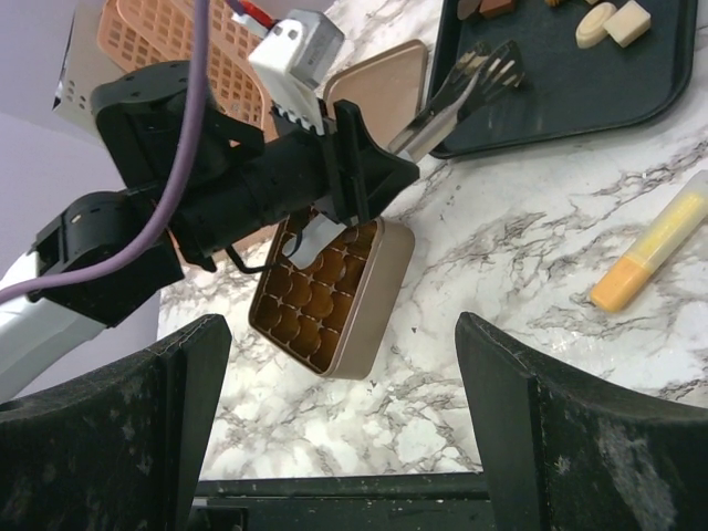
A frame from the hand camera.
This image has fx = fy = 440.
<question>What is the distance between the camera and pixel column 420, row 513?
Options: 13.9 cm | 40.7 cm | 23.7 cm</question>
<answer>40.7 cm</answer>
<question>From the viewpoint of this shot, is pixel column 136, row 183 under 20 cm away?
Options: Yes | No</question>
<answer>No</answer>
<question>depth from camera for pixel column 591, row 258
Options: 10.6 cm | 35.1 cm | 64.1 cm | 19.2 cm</question>
<answer>35.1 cm</answer>
<question>distance from pixel column 658, row 25 to pixel column 591, row 258?
Options: 12.0 cm | 20.1 cm</question>
<answer>20.1 cm</answer>
